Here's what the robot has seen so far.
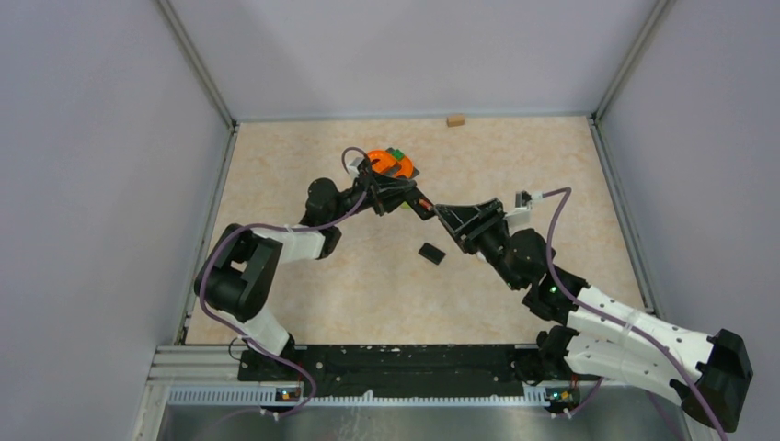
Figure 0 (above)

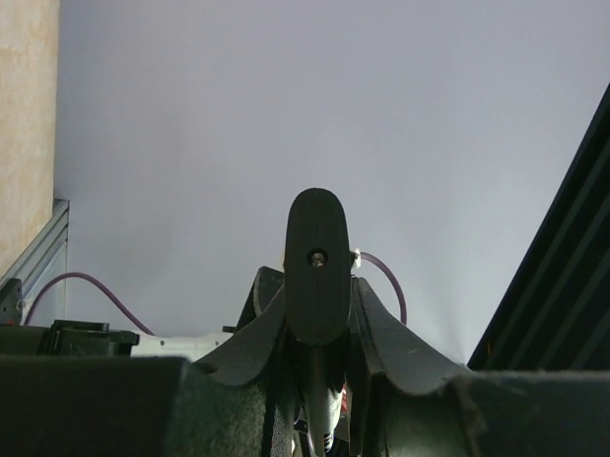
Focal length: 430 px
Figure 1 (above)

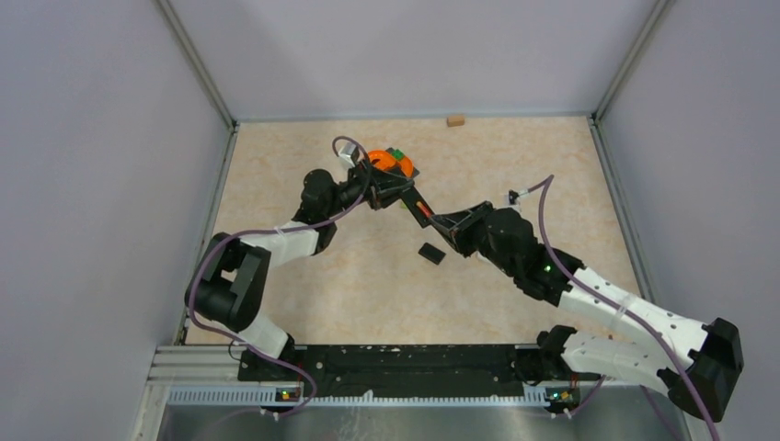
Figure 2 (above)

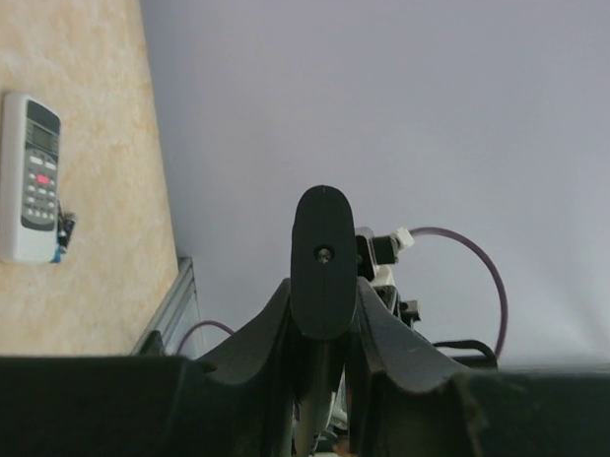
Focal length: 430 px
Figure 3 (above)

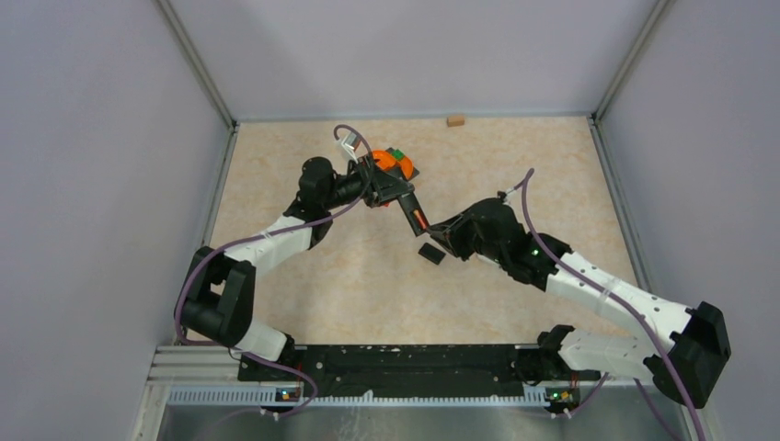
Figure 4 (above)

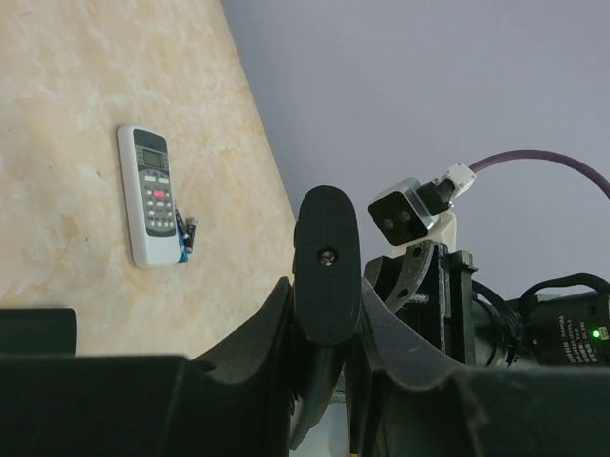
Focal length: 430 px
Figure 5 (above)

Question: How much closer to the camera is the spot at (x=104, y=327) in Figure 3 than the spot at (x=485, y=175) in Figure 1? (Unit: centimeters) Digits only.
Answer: 33.7

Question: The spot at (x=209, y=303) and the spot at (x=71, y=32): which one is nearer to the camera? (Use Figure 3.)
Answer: spot at (x=71, y=32)

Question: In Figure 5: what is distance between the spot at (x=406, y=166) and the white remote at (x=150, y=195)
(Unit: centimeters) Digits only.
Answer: 47.3

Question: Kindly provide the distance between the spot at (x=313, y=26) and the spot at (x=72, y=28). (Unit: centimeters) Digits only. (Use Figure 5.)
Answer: 39.9

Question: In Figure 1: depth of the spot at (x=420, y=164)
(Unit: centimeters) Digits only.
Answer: 80.0

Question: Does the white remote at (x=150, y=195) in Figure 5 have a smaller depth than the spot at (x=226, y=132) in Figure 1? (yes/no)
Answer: Yes.

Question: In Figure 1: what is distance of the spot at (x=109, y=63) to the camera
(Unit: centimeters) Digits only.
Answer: 64.4

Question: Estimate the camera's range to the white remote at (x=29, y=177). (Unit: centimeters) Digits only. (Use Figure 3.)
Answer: 34.3

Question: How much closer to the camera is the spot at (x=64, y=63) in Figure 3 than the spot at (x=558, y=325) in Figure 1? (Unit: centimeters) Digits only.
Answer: 177.7

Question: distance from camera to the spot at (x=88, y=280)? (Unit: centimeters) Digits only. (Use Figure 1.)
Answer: 78.2

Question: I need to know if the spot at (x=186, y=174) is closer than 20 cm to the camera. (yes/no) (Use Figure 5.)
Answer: No.

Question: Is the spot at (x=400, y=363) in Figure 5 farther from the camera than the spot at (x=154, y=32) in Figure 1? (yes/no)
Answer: No.

